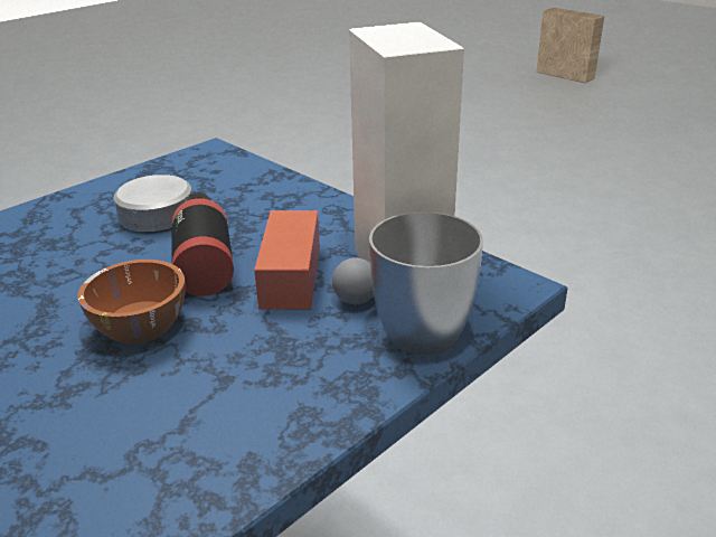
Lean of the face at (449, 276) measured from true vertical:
0°
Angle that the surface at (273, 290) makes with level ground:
90°
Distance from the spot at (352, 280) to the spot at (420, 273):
11 cm
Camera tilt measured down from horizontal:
32°
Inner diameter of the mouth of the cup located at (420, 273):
9 cm
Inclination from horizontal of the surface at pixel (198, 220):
2°
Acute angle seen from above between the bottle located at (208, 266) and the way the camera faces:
12°
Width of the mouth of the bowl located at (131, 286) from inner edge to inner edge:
8 cm
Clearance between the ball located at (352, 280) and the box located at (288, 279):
2 cm
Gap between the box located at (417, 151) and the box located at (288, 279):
4 cm
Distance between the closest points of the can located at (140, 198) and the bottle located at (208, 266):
1 cm
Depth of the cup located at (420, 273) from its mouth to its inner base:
9 cm
